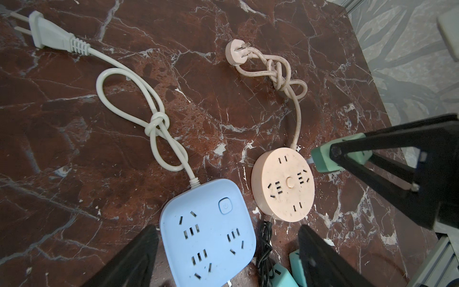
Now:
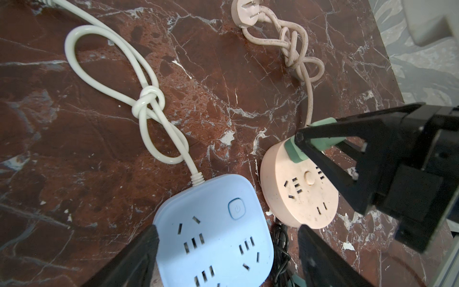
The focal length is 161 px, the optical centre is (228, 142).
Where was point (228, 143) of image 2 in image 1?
[220, 154]
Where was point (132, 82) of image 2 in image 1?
[144, 108]
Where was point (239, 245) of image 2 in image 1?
[227, 234]
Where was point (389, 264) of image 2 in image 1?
[368, 260]
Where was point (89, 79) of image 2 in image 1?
[113, 107]
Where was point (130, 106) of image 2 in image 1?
[143, 127]
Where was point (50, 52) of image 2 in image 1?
[85, 88]
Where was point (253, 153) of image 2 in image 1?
[242, 161]
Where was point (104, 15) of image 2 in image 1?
[123, 58]
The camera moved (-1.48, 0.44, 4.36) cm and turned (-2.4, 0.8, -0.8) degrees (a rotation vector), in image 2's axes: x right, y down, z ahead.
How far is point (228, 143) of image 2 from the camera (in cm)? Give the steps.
Match in image 1: (220, 154)
Lens distortion: small
With the camera's turn undone = (220, 154) rotated by (2.4, -0.8, 0.8) degrees = (218, 147)
Shift in x = 218 − 228 = -10 px
Pixels from centre = 218 − 228 = -10 px
Depth = (focal length × move right − pixels from centre × move ahead) ÷ shift = (161 × (-1.48) − (-10) × 4.36) ÷ (-10) = (-238.28 − (-43.6)) ÷ (-10) = -194.68 ÷ (-10) = 19.5 cm
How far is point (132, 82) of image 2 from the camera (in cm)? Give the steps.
Match in image 1: (144, 108)
Lens distortion: small
With the camera's turn undone = (144, 108) rotated by (2.4, -0.8, 0.8) degrees = (141, 99)
Shift in y = 99 − 82 = 17 px
Pixels from centre = 99 − 142 = -43 px
Depth = (focal length × move down − pixels from centre × move ahead) ÷ shift = (161 × 0.44 − (-43) × 4.36) ÷ 17 = (70.84 − (-187.48)) ÷ 17 = 258.32 ÷ 17 = 15.2 cm
